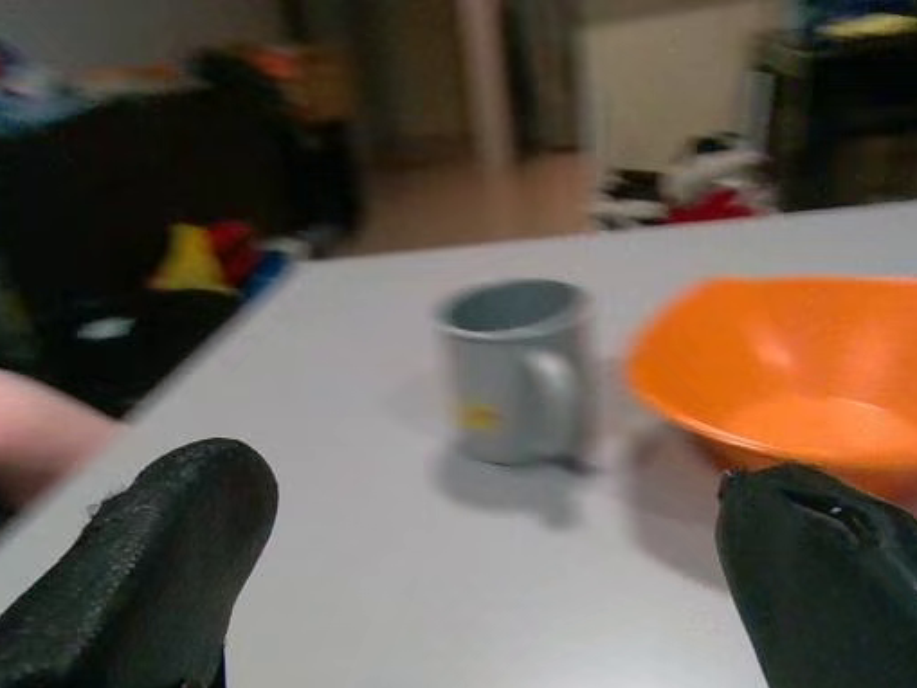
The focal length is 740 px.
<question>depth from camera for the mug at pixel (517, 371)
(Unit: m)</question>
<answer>That's 0.360 m.</answer>
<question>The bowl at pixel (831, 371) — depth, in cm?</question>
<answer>39.4 cm or so.</answer>
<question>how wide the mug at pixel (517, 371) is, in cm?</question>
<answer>Just about 6.8 cm.</answer>
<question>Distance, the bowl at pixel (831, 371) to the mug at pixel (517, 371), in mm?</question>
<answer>Somewhere around 177 mm.</answer>
